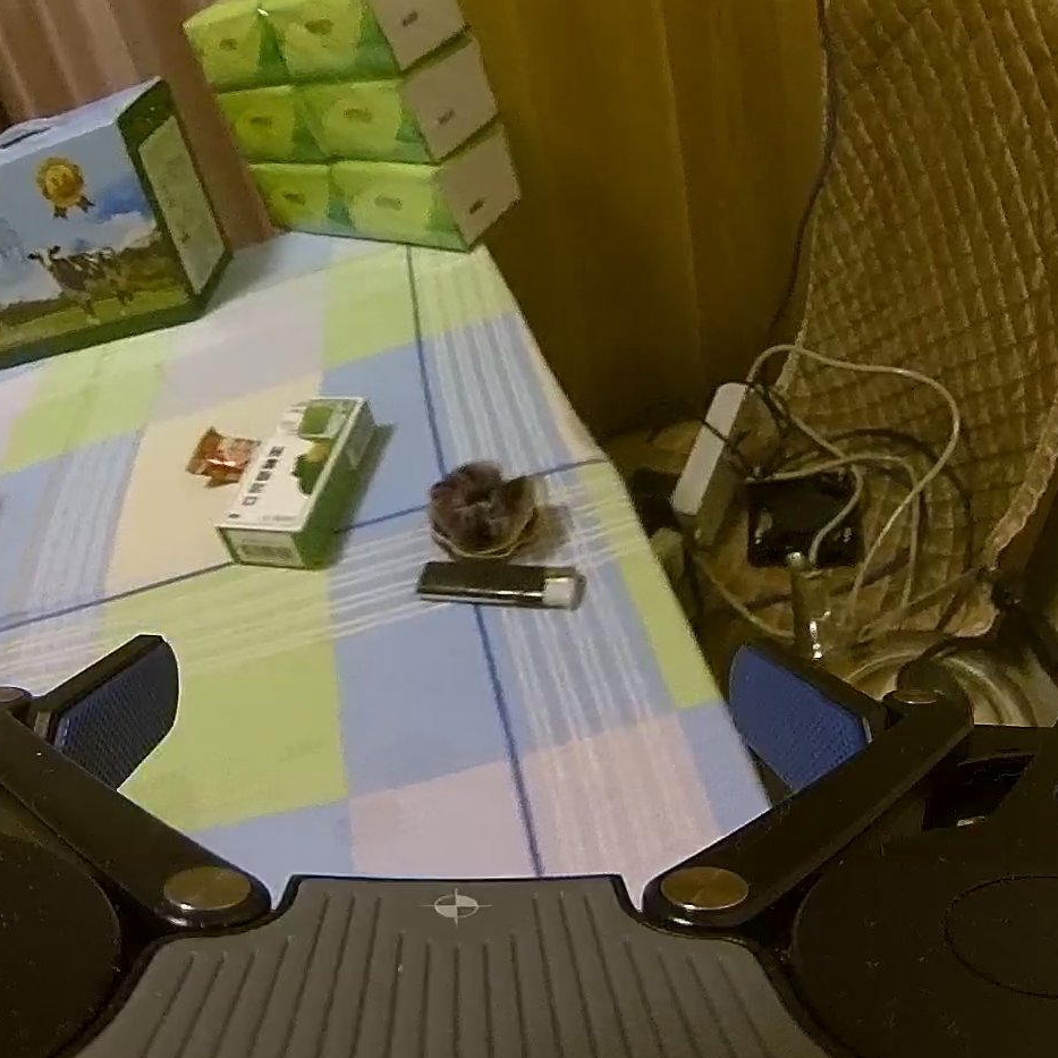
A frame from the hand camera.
width of the small green box at pixel (296,493)?
A) 6.8 cm
B) 3.1 cm
C) 0.7 cm
D) 1.4 cm
Answer: A
